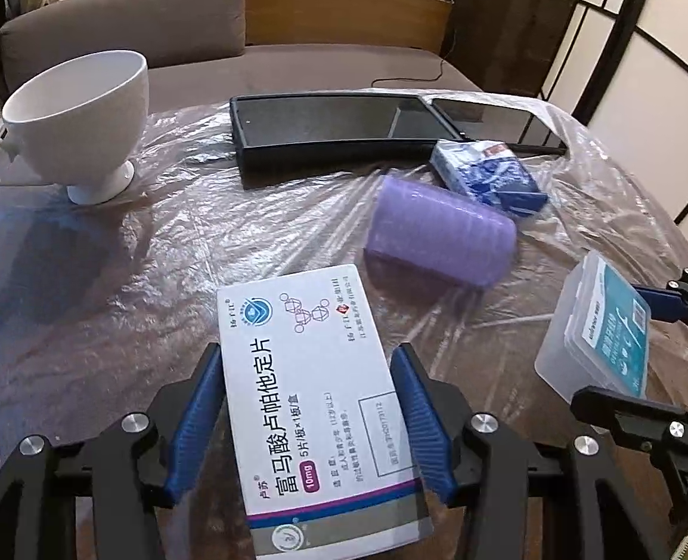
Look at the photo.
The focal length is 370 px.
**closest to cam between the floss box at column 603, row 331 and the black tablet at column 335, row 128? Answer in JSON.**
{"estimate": "floss box"}

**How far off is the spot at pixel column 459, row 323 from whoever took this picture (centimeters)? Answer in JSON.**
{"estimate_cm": 17.1}

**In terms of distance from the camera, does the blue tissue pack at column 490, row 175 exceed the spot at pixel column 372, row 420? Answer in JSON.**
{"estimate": true}

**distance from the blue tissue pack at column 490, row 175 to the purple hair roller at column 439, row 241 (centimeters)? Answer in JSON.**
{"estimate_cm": 7.5}

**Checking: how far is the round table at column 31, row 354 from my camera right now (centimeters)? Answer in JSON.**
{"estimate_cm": 11.9}

